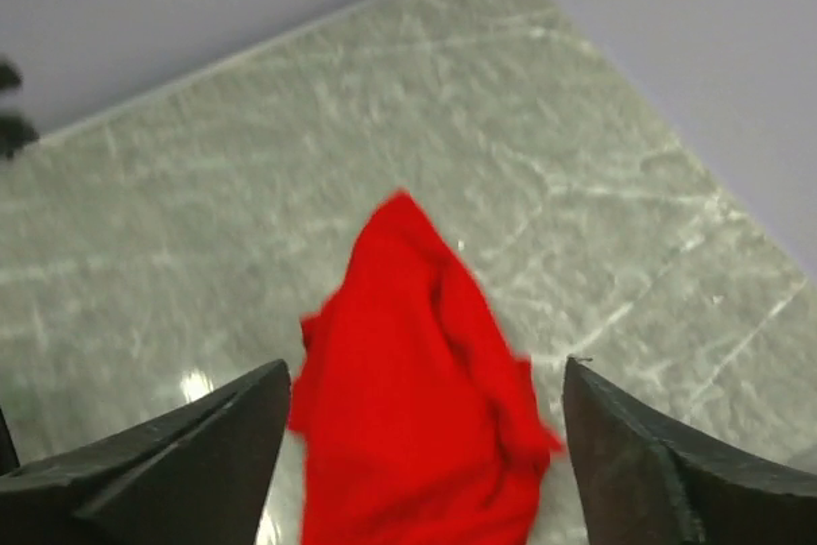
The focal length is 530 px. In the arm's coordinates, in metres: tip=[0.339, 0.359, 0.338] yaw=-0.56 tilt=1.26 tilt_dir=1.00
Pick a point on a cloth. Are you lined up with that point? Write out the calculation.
Cloth: at (429, 447)
Spot straight below the gripper: (428, 468)
Error right in the picture ≈ 0.000 m
Error up in the picture ≈ 0.014 m
Picture right, in the arm's axes = (cos(yaw), sin(yaw)) = (cos(-0.56), sin(-0.56)) = (0.847, -0.531)
Picture up, in the arm's axes = (-sin(yaw), cos(yaw)) = (0.531, 0.847)
Move = error right * picture right + error up * picture up = 0.000 * (0.847, -0.531) + 0.014 * (0.531, 0.847) = (0.007, 0.012) m
Target = tip + move = (0.339, 0.359) + (0.007, 0.012) = (0.346, 0.371) m
Distance to move = sqrt(0.007^2 + 0.012^2) = 0.014 m
Lined up (within 0.02 m)? 0.014 < 0.02, so yes
